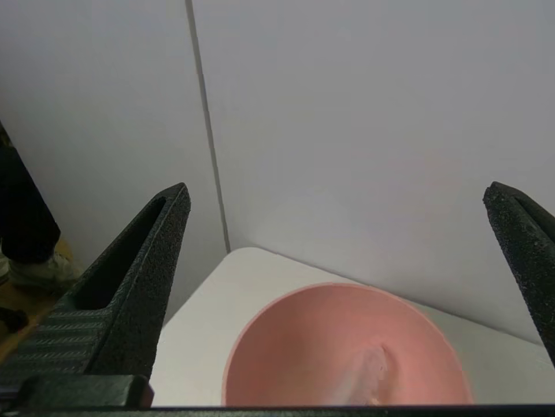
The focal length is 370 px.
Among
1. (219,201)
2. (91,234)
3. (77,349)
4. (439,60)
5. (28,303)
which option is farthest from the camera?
(28,303)

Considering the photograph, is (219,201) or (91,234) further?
(91,234)

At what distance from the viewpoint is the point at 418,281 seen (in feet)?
1.118

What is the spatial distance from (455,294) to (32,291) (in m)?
1.362

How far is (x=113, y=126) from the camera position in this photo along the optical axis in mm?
412

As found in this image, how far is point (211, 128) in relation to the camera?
1.126 feet

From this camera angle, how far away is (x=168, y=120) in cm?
36.4

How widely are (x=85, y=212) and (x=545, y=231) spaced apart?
603mm

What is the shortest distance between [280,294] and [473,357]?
184 mm

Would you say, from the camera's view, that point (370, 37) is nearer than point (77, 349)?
No

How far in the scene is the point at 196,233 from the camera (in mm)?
465

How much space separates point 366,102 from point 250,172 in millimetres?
137

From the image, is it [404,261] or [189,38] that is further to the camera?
[404,261]

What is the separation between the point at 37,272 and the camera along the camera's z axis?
1216 millimetres

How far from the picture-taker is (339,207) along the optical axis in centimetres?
33.0

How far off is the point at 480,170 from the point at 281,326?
0.597 ft

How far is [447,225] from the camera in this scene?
0.288m

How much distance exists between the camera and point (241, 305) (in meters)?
0.372

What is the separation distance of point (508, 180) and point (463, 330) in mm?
156

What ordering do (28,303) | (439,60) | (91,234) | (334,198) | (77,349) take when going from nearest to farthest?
1. (77,349)
2. (439,60)
3. (334,198)
4. (91,234)
5. (28,303)

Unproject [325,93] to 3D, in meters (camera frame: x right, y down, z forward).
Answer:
(0.036, -0.083, 0.268)

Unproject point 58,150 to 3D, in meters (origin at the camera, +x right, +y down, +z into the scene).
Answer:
(-0.280, -0.074, 0.503)

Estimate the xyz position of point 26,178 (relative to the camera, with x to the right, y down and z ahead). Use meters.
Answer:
(-0.629, -0.075, 0.991)
